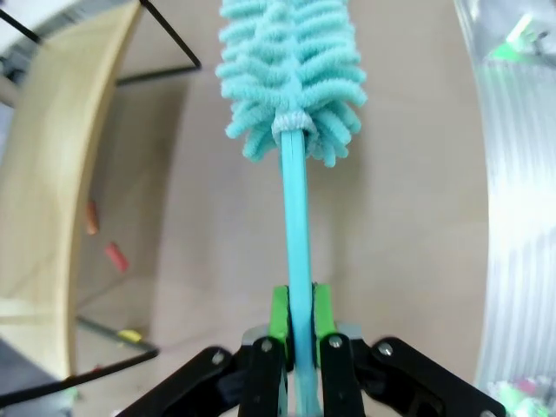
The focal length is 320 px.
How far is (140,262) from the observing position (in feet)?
1.286

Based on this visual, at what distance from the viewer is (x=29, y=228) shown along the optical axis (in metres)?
0.246

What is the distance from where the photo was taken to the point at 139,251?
1.295 ft

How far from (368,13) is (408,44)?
7.8 centimetres

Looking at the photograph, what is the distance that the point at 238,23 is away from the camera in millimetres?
127

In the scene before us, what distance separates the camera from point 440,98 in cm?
33.5

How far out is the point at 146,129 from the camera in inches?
16.71

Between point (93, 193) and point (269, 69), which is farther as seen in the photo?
point (93, 193)

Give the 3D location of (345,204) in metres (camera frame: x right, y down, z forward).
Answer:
(0.070, -0.010, 0.343)

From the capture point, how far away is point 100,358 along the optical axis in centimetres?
38.7

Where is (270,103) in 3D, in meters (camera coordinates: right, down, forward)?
(-0.004, -0.044, 0.120)

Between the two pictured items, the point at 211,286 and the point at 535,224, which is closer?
the point at 211,286

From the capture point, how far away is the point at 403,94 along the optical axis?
1.137 feet

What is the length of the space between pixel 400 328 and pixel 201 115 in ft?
1.186

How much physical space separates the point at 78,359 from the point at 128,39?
0.469 metres

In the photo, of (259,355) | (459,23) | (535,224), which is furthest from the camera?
(535,224)

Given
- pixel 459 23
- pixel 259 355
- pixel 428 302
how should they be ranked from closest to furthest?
pixel 259 355 → pixel 428 302 → pixel 459 23

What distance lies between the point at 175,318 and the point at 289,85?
338 millimetres

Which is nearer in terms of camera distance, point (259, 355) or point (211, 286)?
point (259, 355)

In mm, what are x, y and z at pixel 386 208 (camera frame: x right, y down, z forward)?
(114, -5, 332)

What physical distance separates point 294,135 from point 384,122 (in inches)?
10.35

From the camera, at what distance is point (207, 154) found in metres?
0.392

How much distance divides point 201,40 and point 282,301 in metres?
0.447
